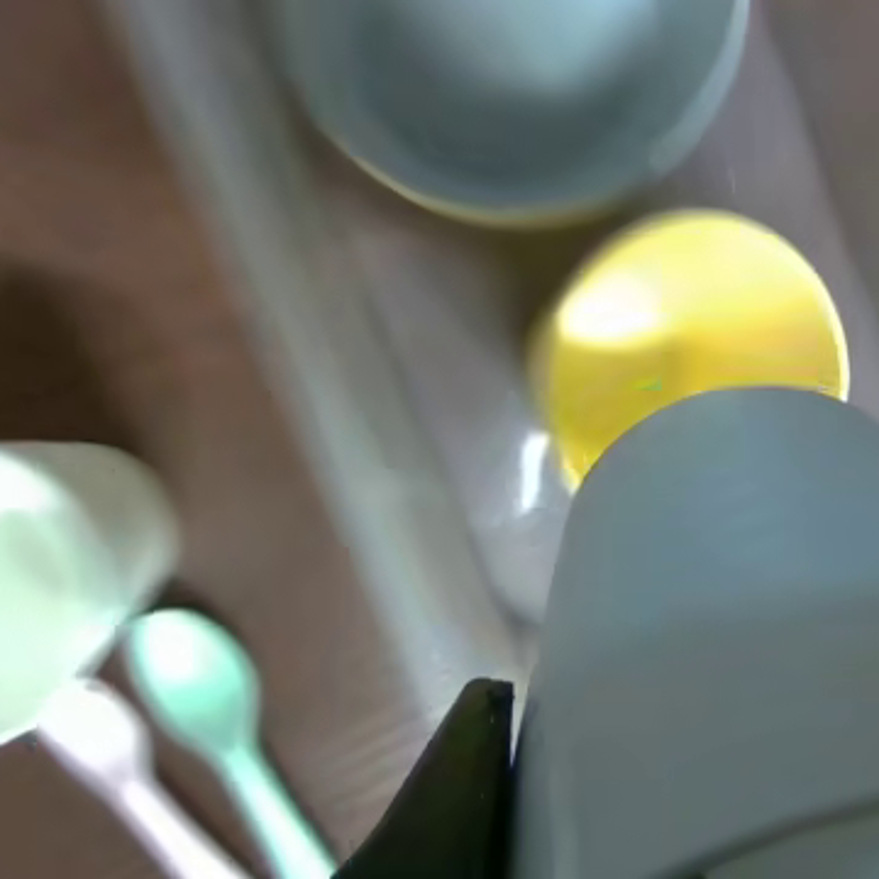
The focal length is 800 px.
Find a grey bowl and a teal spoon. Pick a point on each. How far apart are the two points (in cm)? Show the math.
Grey bowl: at (518, 106), depth ≈ 25.0 cm
Teal spoon: at (194, 672), depth ≈ 26.0 cm
Gap across the image ≈ 21.1 cm
Depth gap = 26.0 − 25.0 = 1.0 cm
Total distance = √(gap across the image² + depth gap²) = √(21.1² + 1.0²) = 21.1 cm
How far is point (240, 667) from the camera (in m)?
0.27
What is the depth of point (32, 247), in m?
0.24
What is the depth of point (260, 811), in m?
0.27
